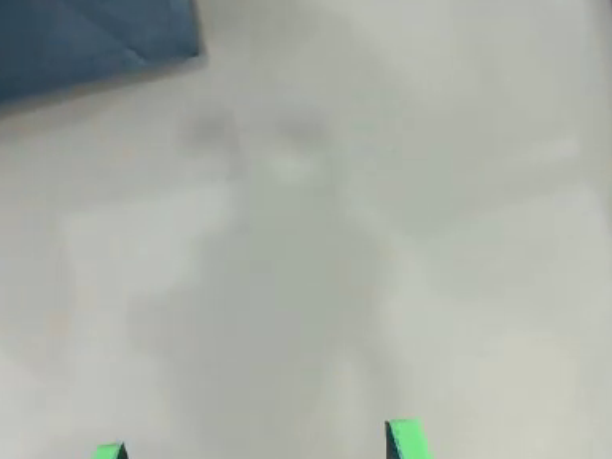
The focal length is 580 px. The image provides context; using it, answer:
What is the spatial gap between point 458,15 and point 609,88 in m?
0.121

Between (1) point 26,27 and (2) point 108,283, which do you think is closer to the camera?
(1) point 26,27

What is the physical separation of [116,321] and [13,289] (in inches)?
2.82

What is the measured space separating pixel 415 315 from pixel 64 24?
0.265 m

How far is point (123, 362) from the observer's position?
34.1 cm

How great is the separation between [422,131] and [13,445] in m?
0.340

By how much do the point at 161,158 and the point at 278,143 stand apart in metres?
0.070

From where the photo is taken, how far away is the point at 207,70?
335 mm

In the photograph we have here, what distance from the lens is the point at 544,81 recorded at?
0.356 metres

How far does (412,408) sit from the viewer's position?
1.189 feet

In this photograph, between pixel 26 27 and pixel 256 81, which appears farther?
pixel 256 81

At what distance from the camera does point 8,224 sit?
328mm

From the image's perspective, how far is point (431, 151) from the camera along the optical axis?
1.154 ft

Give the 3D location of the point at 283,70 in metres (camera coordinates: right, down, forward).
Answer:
(-0.012, -0.096, 0.339)

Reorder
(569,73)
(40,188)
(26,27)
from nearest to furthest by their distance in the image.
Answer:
(26,27) → (40,188) → (569,73)

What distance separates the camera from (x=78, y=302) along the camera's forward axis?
0.336 meters

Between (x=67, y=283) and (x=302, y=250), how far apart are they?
0.147m

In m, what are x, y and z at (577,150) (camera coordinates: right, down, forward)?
(0.185, -0.057, 0.362)

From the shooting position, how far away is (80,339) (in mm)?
337

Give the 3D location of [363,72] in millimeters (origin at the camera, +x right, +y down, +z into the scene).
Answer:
(36, -96, 344)

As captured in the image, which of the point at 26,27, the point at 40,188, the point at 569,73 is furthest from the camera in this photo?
the point at 569,73

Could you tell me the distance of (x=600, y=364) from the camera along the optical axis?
0.375 metres
